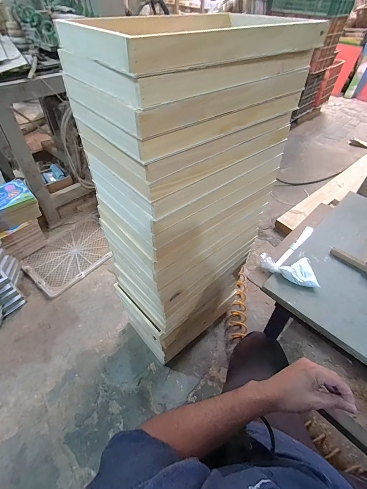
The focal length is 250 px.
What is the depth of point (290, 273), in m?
0.669
